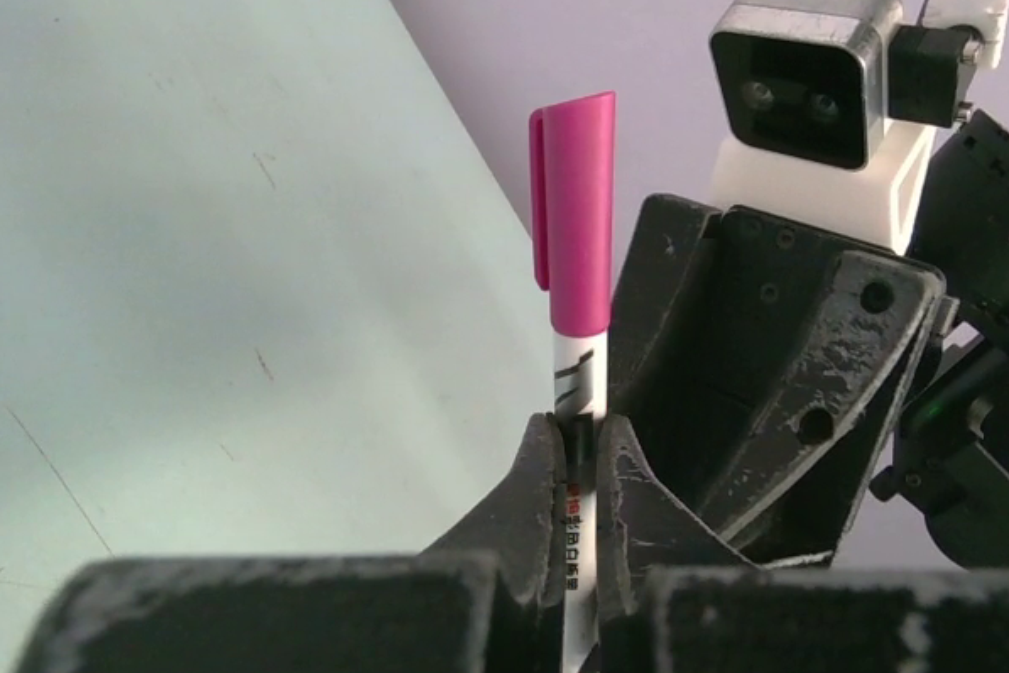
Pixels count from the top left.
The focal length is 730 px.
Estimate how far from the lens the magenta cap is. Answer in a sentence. From where the picture was taken, the magenta cap is about 4.6 in away.
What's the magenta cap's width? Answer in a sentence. A gripper closing on the magenta cap needs an opening of about 0.6 in.
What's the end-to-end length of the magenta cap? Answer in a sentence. The physical length of the magenta cap comes to roughly 1.6 in.
